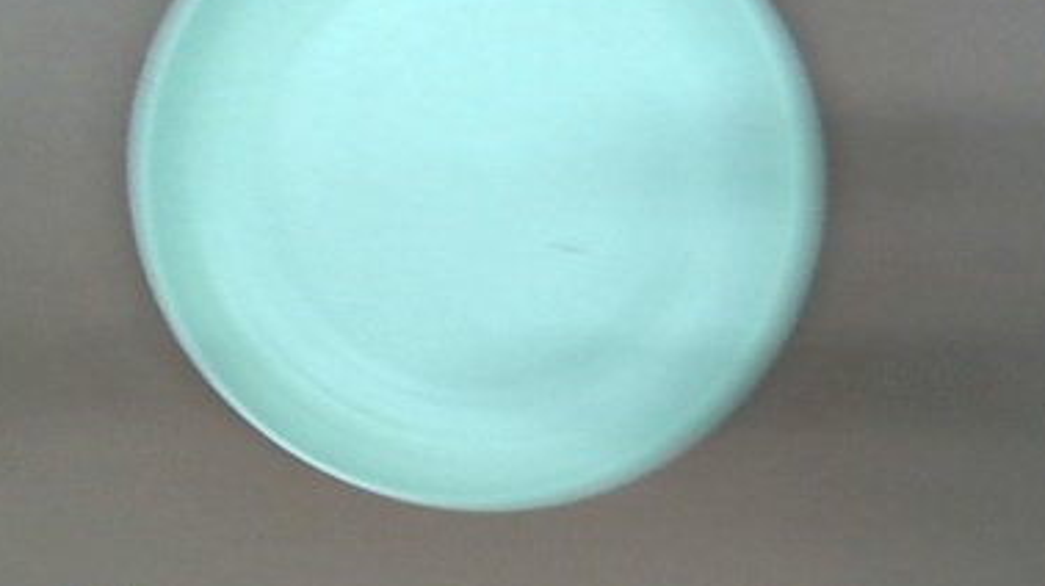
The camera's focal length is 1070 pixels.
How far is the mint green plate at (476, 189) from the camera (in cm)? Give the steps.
Real size ≈ 23.2 cm
Opposite edges: (131, 176), (819, 176)
Apparent size = 819 - 131 = 688 px
Distance from the camera = focal length · real size / apparent size = 1070 · 23.2 / 688 = 36.1 cm
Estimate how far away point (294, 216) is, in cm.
38.6
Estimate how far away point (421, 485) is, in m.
0.40
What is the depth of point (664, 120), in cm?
37.3
